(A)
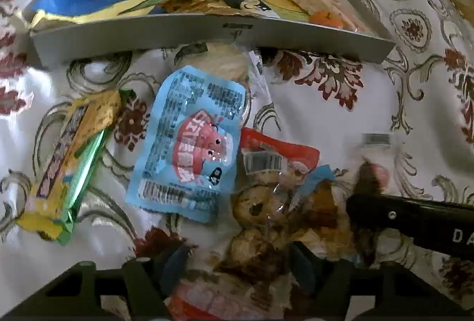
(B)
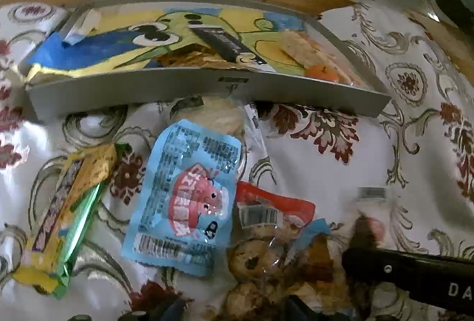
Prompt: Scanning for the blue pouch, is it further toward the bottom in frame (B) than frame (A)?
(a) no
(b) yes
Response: (b)

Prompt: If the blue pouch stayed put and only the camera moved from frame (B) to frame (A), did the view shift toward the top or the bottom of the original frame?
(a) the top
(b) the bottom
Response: (b)

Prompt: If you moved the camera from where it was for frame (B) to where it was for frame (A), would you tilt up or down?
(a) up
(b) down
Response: (b)

